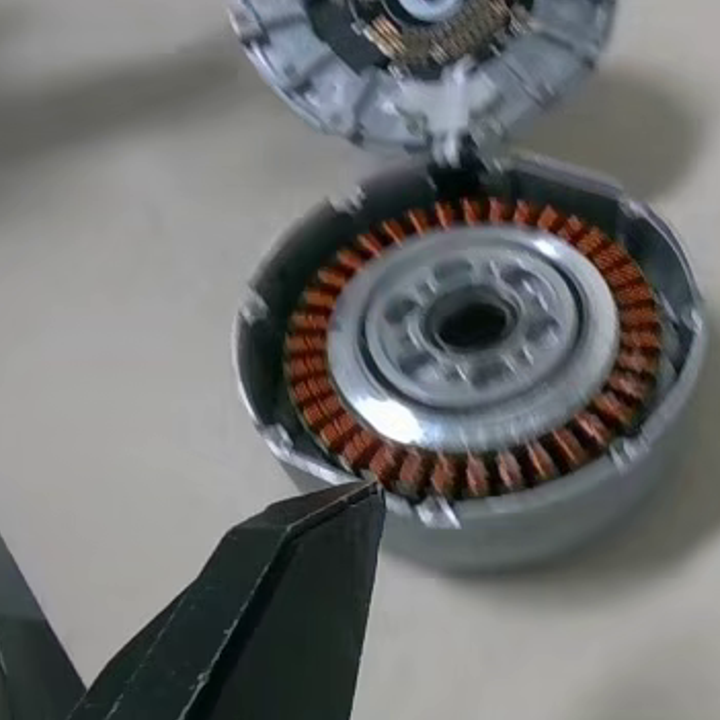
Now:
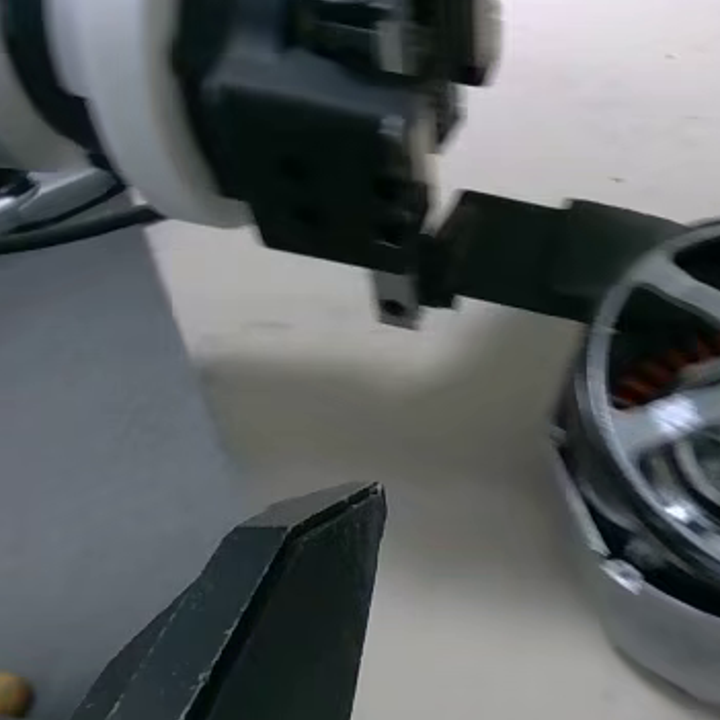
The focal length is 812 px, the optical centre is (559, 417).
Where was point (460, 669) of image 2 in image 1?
[115, 449]
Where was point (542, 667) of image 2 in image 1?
[181, 433]
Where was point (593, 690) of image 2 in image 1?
[222, 441]
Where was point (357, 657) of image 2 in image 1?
on the gripper
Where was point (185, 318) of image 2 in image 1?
out of view
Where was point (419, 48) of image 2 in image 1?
out of view
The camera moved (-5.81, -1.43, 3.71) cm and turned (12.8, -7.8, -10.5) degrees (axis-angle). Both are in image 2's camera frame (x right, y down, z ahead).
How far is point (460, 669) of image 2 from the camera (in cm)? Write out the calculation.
Match in image 1: (115, 449)
Lens distortion: small
Corrected for the turn = (115, 449) rotated by (-12.8, 7.8, 10.5) degrees = (226, 557)
Parallax in x = 226 - 460 = -234 px
Pixels from centre = 226 - 559 = -333 px
Depth = (focal length * move right - pixels from centre * move ahead) / parallax = (812 * (-5.81) - (-333) * 3.71) / (-234) = (-4717.72 - (-1235.43)) / (-234) = -3482.29 / (-234) = 14.9 cm
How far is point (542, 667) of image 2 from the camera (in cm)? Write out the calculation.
Match in image 1: (181, 433)
Lens distortion: small
Corrected for the turn = (181, 433) rotated by (-12.8, 7.8, 10.5) degrees = (289, 554)
Parallax in x = 289 - 542 = -253 px
Pixels from centre = 289 - 559 = -270 px
Depth = (focal length * move right - pixels from centre * move ahead) / parallax = (812 * (-5.81) - (-270) * 3.71) / (-253) = (-4717.72 - (-1001.7)) / (-253) = -3716.02 / (-253) = 14.7 cm
